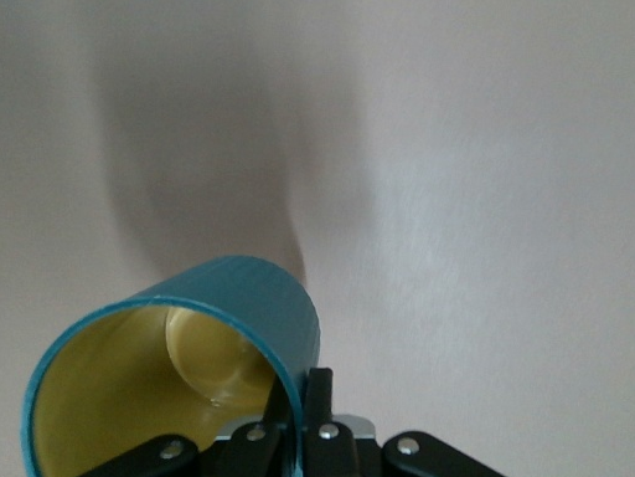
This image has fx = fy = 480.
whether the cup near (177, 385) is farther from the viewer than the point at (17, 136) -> No.
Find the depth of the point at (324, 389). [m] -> 0.145
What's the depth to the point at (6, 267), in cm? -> 27.0
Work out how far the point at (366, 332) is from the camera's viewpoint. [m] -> 0.269
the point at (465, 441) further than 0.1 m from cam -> Yes.
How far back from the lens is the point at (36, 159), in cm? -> 25.8
